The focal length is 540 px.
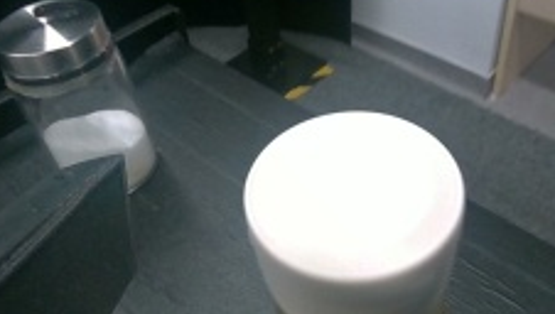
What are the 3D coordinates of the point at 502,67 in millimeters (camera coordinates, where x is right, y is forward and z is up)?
(870, 1984, 347)

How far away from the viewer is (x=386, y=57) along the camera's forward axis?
2373 mm

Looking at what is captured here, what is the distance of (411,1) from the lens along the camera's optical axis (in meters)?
2.139

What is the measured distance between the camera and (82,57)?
1.466 ft

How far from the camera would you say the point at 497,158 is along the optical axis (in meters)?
1.826

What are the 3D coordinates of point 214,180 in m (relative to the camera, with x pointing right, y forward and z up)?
(-0.067, 0.599, -0.025)

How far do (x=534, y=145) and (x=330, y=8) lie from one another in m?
0.976

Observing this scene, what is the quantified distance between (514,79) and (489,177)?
529 mm

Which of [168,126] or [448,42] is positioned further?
[448,42]

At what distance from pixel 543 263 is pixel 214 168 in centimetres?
35.4

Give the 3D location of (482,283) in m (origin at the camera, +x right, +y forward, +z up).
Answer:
(0.186, 0.473, -0.115)

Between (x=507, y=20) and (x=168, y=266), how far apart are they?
5.647 ft

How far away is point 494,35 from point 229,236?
1.705m

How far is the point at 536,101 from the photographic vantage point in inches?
78.11

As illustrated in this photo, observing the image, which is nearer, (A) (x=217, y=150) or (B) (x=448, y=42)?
(A) (x=217, y=150)

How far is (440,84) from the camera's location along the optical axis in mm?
2189

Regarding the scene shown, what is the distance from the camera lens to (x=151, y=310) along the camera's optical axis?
498 mm

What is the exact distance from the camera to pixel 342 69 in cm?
227.1

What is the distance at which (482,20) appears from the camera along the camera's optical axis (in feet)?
6.298

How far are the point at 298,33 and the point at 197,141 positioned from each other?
1.714 metres
